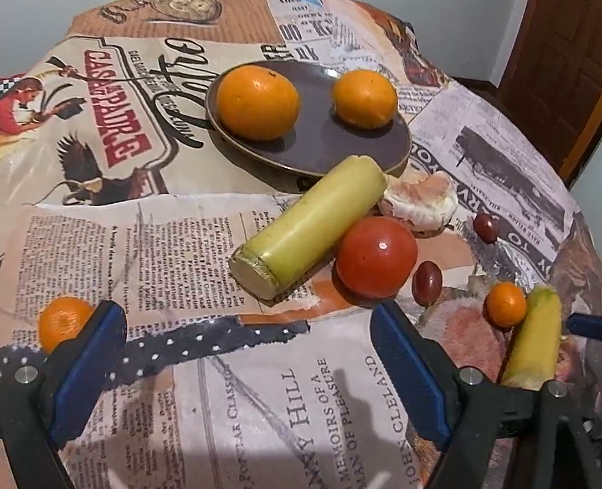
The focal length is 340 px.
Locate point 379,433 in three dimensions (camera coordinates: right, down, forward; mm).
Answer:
(42, 94, 149)

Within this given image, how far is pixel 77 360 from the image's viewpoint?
2.71 inches

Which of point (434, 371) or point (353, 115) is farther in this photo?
point (353, 115)

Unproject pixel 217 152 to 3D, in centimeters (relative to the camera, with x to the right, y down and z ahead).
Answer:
(-6.6, -7.3, 26.0)

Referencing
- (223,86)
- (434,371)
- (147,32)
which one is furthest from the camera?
(147,32)

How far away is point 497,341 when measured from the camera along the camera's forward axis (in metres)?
0.208

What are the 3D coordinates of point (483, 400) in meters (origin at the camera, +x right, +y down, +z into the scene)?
(0.046, 0.038, 0.068)

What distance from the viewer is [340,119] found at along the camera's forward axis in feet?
1.045

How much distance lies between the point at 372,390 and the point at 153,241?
15.8cm

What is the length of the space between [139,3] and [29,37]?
947 millimetres

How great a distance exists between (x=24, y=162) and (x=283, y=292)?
23.6 centimetres

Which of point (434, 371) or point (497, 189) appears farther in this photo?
point (497, 189)

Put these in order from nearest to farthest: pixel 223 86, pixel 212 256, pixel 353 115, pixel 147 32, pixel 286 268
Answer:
pixel 286 268
pixel 212 256
pixel 223 86
pixel 353 115
pixel 147 32

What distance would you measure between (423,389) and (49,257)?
21.7cm

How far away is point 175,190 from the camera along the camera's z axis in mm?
226

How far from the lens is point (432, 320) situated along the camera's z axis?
205mm

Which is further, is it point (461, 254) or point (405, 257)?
point (461, 254)

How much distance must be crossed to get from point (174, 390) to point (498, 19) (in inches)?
93.43

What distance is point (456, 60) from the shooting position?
1696 mm

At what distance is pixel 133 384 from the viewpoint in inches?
5.81

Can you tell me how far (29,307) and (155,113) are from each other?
0.201 m

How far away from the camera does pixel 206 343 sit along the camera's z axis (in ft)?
0.554

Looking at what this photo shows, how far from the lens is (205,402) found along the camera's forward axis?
14.7 centimetres
